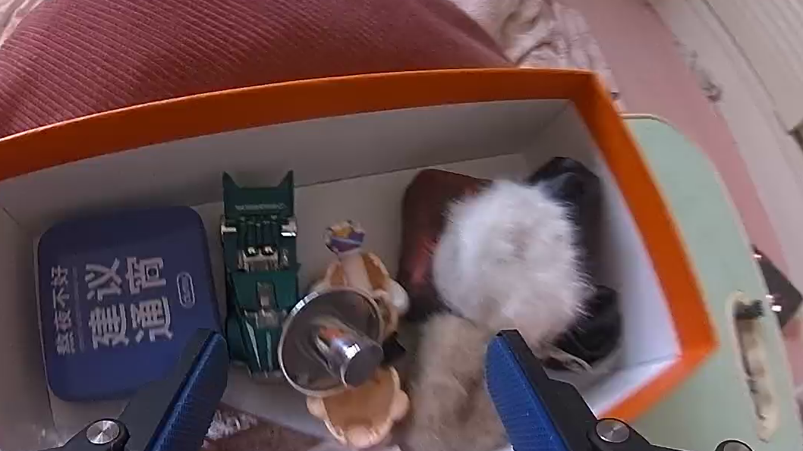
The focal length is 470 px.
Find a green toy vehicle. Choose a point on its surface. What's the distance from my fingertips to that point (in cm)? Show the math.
Where the fingertips would meet: at (351, 339), depth ≈ 13.1 cm
Green toy vehicle: at (259, 272), depth ≈ 15.7 cm
Ahead = object depth − fingertip depth = 15.7 − 13.1 = 2.6 cm
Right of the fingertips ≈ -3.1 cm
Down from the fingertips ≈ -1.6 cm
Total distance = √(ahead² + right² + down²) = √(2.6² + (-3.1)² + (-1.6)²) = 4.4 cm
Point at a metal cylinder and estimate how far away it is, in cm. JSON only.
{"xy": [338, 344], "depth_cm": 12.7}
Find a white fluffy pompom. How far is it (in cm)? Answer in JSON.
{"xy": [508, 264], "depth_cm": 13.7}
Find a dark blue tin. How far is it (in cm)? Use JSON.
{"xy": [125, 302], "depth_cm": 14.7}
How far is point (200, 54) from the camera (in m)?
0.201
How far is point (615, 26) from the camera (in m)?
0.681
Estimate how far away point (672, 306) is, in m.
0.149
